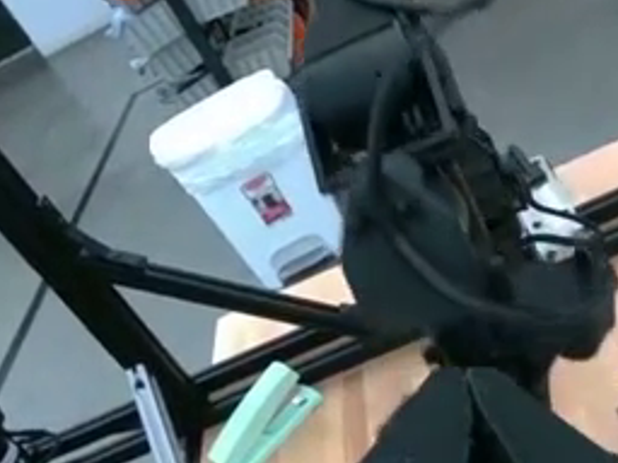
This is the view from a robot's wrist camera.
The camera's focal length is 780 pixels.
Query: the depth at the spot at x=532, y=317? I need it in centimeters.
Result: Around 37.7 centimeters.
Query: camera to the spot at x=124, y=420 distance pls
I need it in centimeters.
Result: Around 87.4 centimeters.
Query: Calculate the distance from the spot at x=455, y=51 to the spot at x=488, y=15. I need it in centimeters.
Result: Around 29.9 centimeters.
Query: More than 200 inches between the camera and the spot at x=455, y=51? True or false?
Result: False.
